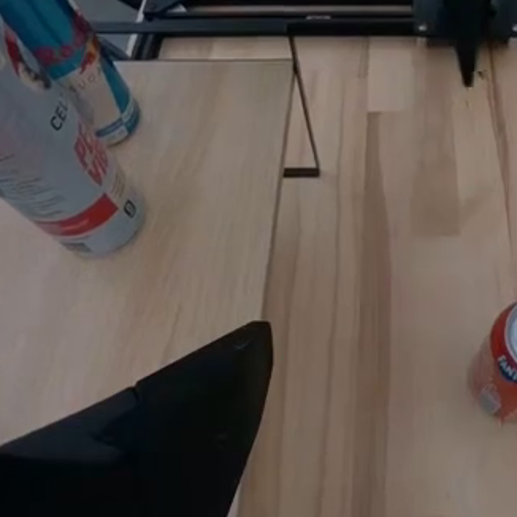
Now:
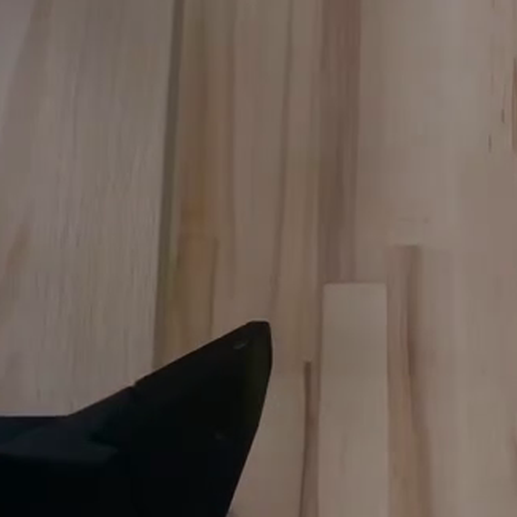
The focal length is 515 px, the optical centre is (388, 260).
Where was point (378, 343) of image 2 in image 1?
out of view
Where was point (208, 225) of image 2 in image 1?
[257, 497]
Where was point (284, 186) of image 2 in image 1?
[325, 461]
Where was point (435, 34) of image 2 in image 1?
[453, 324]
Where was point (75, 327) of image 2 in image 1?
out of view
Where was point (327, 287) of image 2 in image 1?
out of view
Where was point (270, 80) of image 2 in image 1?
[317, 364]
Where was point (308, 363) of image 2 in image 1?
out of view
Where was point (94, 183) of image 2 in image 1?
out of view
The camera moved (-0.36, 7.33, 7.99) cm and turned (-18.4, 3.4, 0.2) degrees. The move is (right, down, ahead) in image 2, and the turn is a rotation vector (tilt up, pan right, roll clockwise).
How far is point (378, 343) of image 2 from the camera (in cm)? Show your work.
Match in image 1: out of view, so can't triangulate
Estimated depth ~ 33.6 cm
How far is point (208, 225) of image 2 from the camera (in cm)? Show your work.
Match in image 1: (257, 497)
Lens distortion: small
With the camera's turn undone = (257, 497) rotated by (18.4, -3.4, -0.2) degrees = (237, 320)
Shift in y = 320 - 225 = 95 px
Pixels from centre = 320 - 260 = 60 px
Depth = (focal length * move down - pixels from centre * move ahead) / shift = (515 * 7.33 - 60 * 7.99) / 95 = (3774.95 - 479.4) / 95 = 3295.55 / 95 = 34.7 cm
